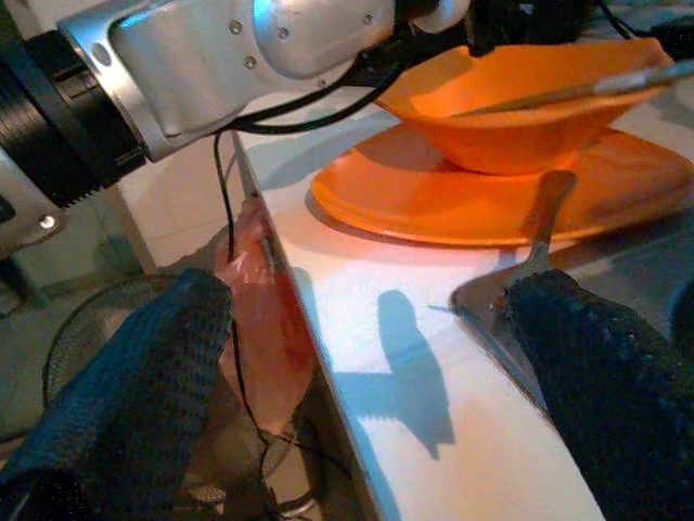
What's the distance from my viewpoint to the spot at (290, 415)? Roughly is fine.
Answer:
Approximately 0.57 m.
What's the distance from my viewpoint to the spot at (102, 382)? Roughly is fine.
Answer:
Approximately 0.06 m.
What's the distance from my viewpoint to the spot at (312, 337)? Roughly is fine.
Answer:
Approximately 0.22 m.
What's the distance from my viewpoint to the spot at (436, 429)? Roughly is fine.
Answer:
Approximately 0.16 m.
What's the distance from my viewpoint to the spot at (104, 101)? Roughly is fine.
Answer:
Approximately 0.16 m.
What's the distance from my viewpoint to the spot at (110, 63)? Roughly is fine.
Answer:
Approximately 0.16 m.
